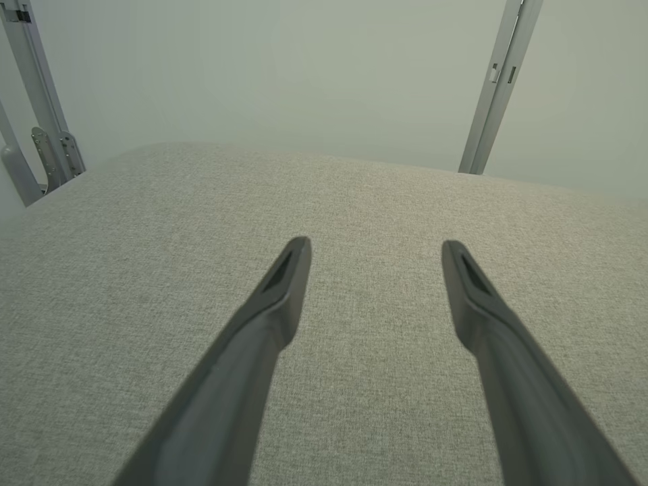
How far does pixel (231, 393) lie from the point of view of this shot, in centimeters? Somewhere near 6.8 cm.
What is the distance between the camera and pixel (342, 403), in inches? Estimated at 7.6 in.
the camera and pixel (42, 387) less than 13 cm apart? No.
